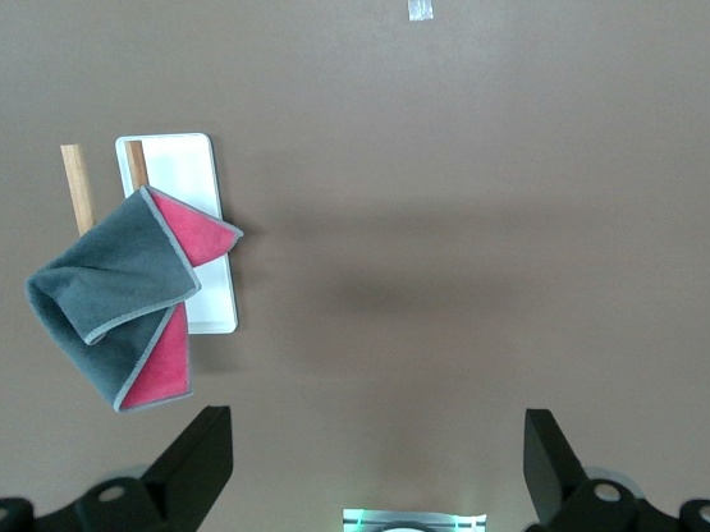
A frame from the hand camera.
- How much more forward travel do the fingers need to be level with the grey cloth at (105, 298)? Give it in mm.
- ~259 millimeters
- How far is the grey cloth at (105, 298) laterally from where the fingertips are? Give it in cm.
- 25.5 centimeters to the left
